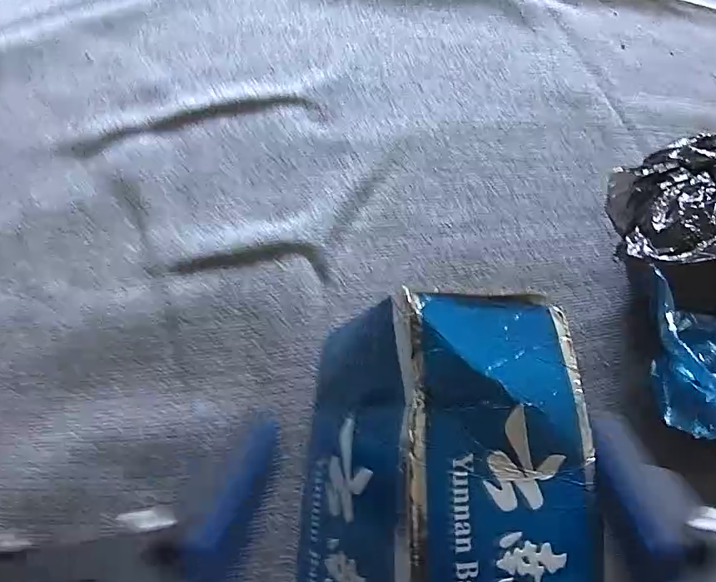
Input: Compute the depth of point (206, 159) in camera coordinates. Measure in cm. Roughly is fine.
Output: I'd estimate 18cm.
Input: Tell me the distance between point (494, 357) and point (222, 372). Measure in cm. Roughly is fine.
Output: Estimated: 8cm.
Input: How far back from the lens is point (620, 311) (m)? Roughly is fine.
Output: Close to 0.16m.
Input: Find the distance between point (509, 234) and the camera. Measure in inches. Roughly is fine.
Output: I'd say 7in.
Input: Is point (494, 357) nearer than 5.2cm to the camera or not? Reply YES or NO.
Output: NO
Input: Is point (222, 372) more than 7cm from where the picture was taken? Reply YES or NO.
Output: YES
